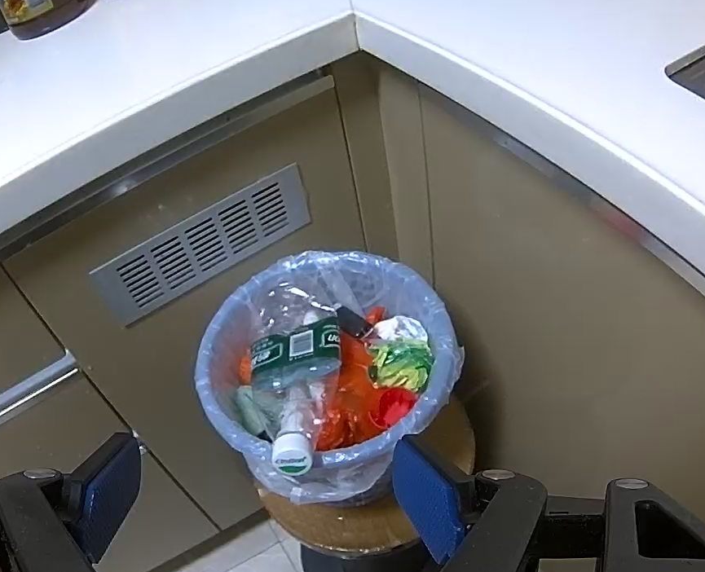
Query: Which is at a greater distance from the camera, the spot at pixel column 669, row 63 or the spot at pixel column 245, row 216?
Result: The spot at pixel column 245, row 216
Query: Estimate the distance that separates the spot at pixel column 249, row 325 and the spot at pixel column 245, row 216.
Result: 116 mm
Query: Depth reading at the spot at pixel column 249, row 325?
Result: 631 mm
